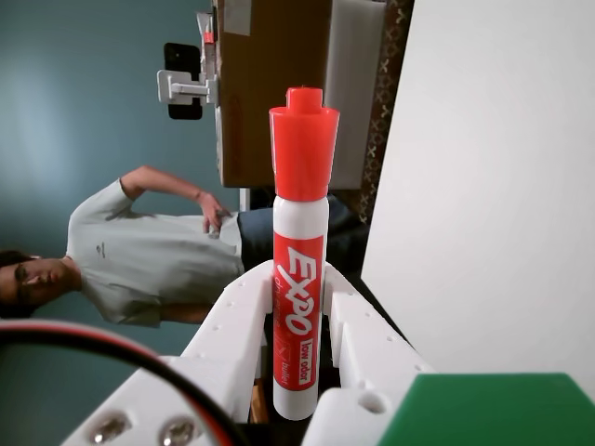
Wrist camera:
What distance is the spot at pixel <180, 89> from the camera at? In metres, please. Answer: 0.640
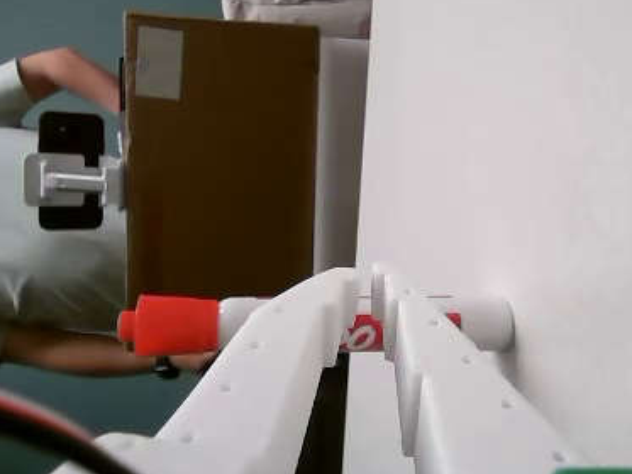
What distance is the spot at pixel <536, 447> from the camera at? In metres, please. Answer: 0.083
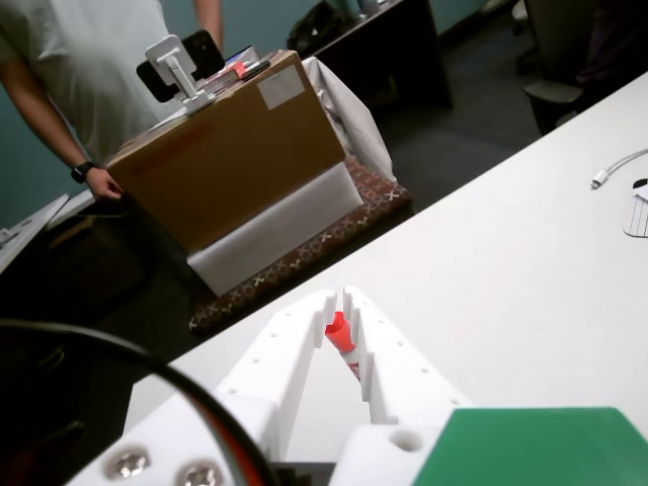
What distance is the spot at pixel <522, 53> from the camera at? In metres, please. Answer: 2.400
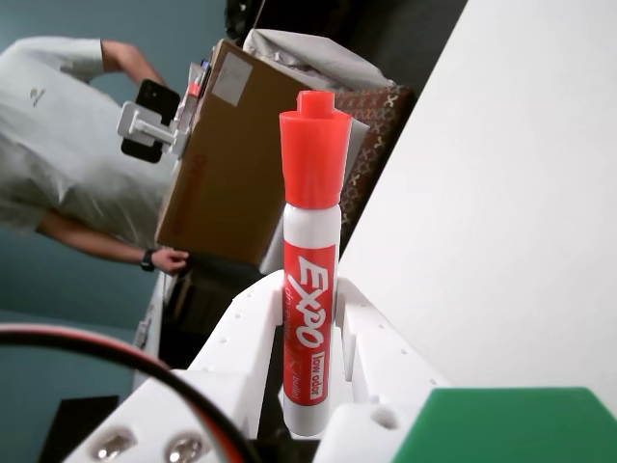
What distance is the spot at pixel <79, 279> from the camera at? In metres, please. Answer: 2.596
